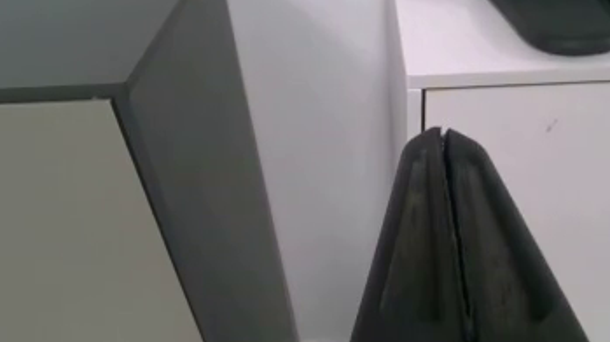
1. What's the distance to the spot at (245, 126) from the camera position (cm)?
60.9 centimetres.
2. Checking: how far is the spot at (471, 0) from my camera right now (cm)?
Depth: 37.4 centimetres.
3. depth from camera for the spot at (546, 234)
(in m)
The camera is 0.393 metres from the spot at (546, 234).
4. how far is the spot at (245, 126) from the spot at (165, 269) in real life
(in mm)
Close to 213 millimetres.
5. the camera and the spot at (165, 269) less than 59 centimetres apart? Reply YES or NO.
YES.
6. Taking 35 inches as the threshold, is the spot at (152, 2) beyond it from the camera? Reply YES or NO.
NO.
